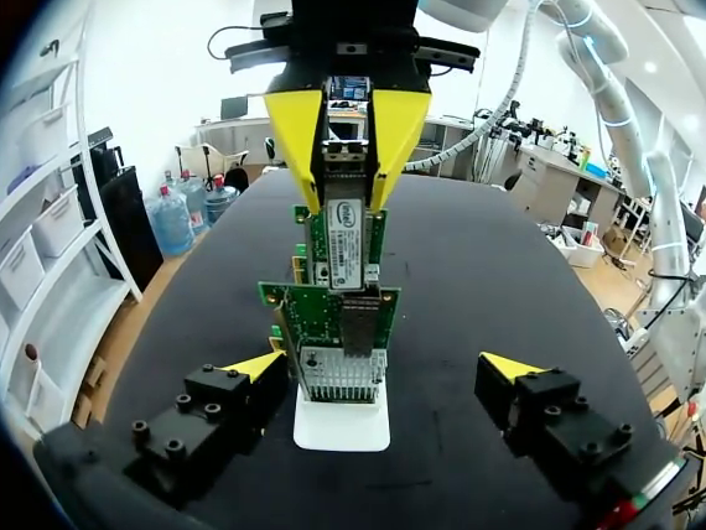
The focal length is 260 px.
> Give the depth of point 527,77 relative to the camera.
186.5 centimeters
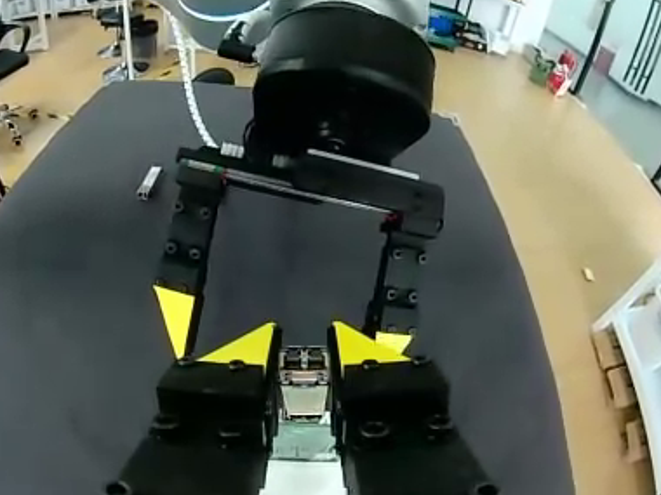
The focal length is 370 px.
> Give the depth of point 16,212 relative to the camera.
33.5 centimeters
